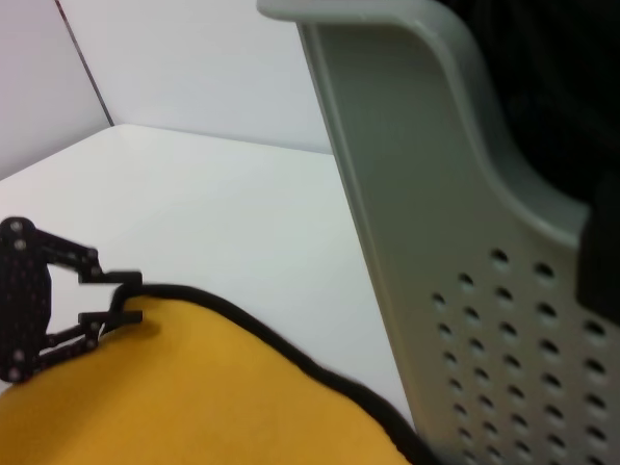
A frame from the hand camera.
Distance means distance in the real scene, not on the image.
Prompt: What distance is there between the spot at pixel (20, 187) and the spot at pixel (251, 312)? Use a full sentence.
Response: The distance from the spot at pixel (20, 187) to the spot at pixel (251, 312) is 42.5 cm.

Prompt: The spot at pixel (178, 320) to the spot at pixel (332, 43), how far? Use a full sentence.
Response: A straight line from the spot at pixel (178, 320) to the spot at pixel (332, 43) would be 26.6 cm long.

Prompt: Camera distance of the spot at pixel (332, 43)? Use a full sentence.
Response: In camera coordinates, the spot at pixel (332, 43) has a depth of 14.2 cm.

